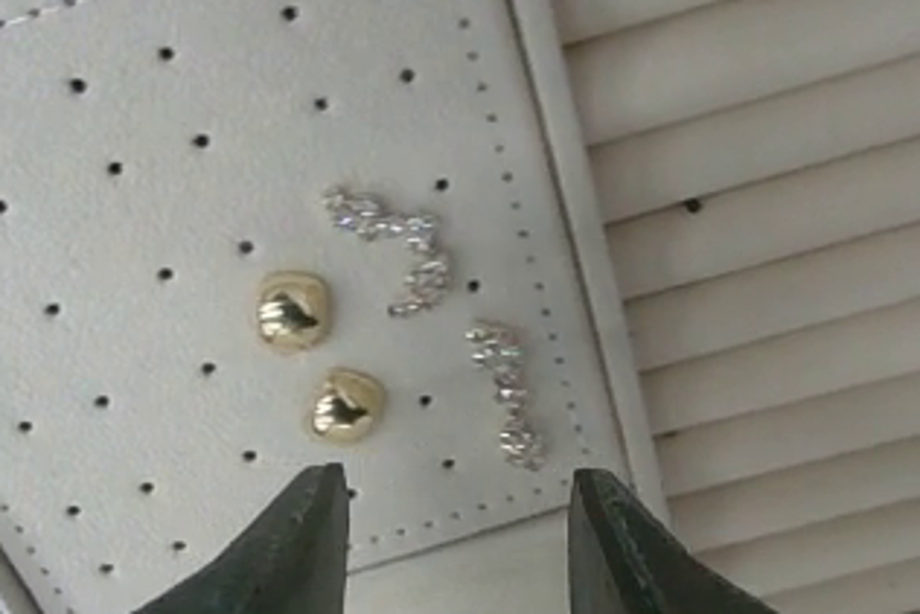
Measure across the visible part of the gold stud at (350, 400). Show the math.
Real span ≈ 1.1 cm
Edge pixels: (337, 441), (359, 374)
Span in pixels = √((359 - 337)² + (441 - 374)²) = 71 px
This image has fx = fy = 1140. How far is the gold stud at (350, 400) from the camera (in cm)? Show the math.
Distance from the camera = focal length · real span / span in pixels = 1140 · 1.1 / 71 = 17.7 cm
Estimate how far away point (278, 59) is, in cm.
14.5
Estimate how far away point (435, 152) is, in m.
0.15
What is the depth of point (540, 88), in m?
0.15
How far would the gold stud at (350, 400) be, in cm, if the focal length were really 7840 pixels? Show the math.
Distance from the camera = focal length · real span / span in pixels = 7840 · 1.1 / 71 = 121.5 cm
